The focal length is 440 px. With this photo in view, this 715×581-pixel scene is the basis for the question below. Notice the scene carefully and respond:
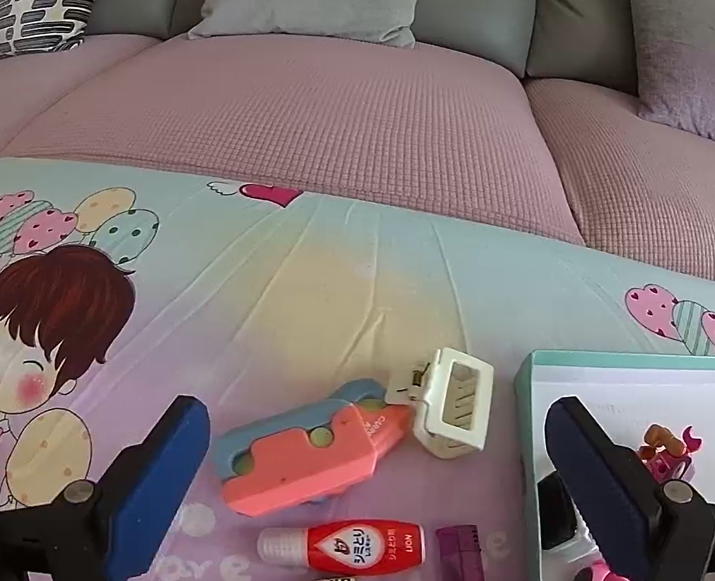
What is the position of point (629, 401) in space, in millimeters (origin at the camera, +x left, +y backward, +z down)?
(-176, -237, 74)

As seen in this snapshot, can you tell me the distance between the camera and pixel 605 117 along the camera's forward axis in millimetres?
580

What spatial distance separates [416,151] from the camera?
1.412 feet

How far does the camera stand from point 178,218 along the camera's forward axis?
1.070 ft

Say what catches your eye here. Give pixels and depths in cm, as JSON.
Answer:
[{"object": "shallow teal-rimmed cardboard tray", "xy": [660, 361], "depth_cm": 22.9}, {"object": "small red-and-white plastic bottle", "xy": [342, 545], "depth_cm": 17.1}, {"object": "cream clip", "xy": [452, 404], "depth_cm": 21.7}, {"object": "cloth", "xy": [305, 274], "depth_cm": 29.5}]

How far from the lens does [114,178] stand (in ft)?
1.191

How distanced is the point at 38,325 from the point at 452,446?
27.7 cm

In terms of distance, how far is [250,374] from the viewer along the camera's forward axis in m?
0.243

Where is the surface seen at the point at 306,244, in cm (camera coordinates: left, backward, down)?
(3.7, -31.5, -3.3)

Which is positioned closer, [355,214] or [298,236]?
[298,236]

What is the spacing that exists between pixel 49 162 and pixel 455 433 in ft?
1.595

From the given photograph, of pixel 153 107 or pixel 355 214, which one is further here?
pixel 153 107

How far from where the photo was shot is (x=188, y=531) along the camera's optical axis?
0.182 metres

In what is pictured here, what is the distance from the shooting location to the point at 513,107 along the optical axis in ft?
1.864

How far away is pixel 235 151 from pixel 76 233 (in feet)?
0.595

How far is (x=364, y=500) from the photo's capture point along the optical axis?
0.202m

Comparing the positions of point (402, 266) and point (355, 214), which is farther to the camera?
point (355, 214)

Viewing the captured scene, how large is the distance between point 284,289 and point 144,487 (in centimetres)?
21.5
